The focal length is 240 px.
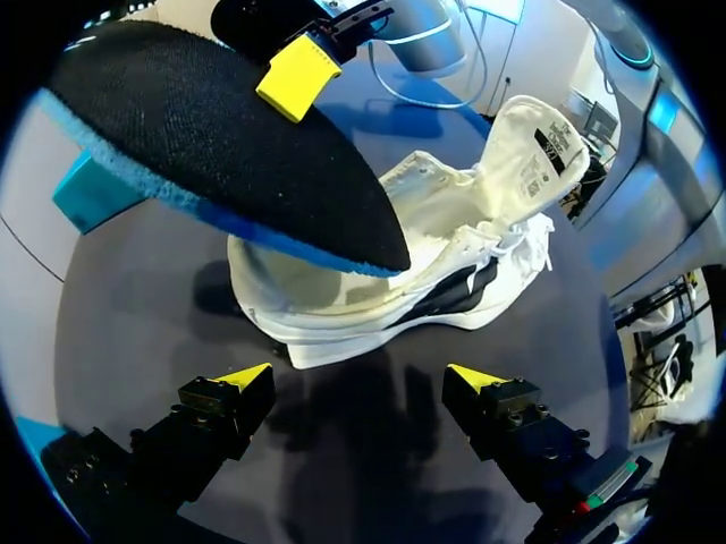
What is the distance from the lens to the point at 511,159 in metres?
0.12

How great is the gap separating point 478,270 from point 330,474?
19.0 cm

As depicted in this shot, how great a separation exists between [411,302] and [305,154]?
0.299ft

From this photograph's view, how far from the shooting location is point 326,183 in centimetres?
6.9

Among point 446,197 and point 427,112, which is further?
point 427,112

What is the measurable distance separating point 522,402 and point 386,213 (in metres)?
0.10

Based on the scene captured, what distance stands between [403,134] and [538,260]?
0.30 meters

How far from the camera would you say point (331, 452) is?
0.491ft

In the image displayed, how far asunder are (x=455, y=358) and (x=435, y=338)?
0.086ft

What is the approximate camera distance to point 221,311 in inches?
7.77

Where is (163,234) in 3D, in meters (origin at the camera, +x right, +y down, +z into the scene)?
(-0.262, -0.058, 0.236)

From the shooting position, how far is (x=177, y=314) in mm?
192

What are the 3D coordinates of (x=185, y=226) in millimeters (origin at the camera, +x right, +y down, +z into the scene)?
(-224, -66, 242)

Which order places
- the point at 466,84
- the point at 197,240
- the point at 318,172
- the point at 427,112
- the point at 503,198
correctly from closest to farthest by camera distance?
the point at 318,172
the point at 503,198
the point at 197,240
the point at 427,112
the point at 466,84

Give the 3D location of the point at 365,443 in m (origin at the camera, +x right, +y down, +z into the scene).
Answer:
(0.004, 0.130, 0.155)

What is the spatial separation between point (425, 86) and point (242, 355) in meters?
0.73

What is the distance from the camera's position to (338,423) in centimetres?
16.1

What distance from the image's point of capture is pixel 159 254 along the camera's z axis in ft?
0.73

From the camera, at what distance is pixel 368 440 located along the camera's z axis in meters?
0.16

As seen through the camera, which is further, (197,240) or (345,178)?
(197,240)

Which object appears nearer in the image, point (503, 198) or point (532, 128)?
point (532, 128)

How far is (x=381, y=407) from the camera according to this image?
0.17 m

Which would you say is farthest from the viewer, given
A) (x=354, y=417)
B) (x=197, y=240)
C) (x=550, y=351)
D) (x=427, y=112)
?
(x=427, y=112)
